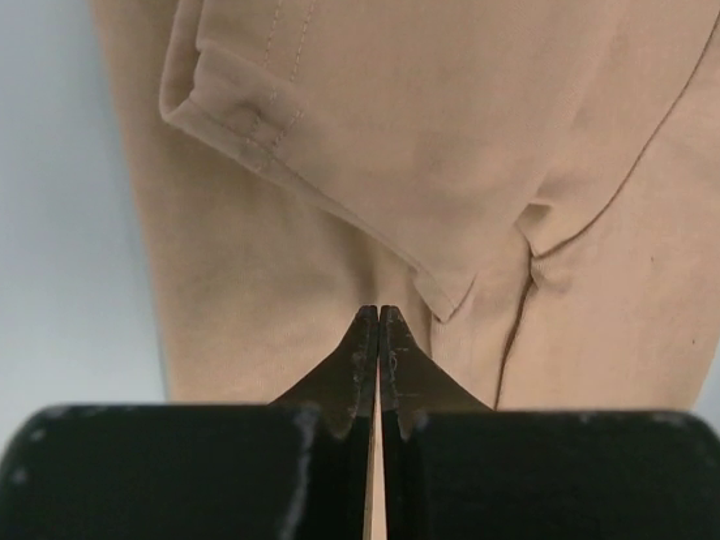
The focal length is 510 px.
<question>If I'm looking through this camera, how far away is the spot at pixel x=174, y=274?</question>
<answer>143 millimetres</answer>
<question>In terms of distance to the camera, which is greater: the spot at pixel x=531, y=247 or the spot at pixel x=690, y=358?</question>
<answer>the spot at pixel x=690, y=358</answer>
<question>I'd like the distance from the camera to the spot at pixel x=638, y=84.</question>
<answer>147 millimetres</answer>
<question>Tell me the distance between the camera and the spot at pixel x=346, y=46.</question>
<answer>118 millimetres</answer>
<question>What distance is there between the spot at pixel x=638, y=84 and the spot at pixel x=690, y=358?</question>
<answer>125 millimetres</answer>
<question>Is the spot at pixel x=193, y=318 less than 83 millimetres from the camera?</question>
<answer>no</answer>
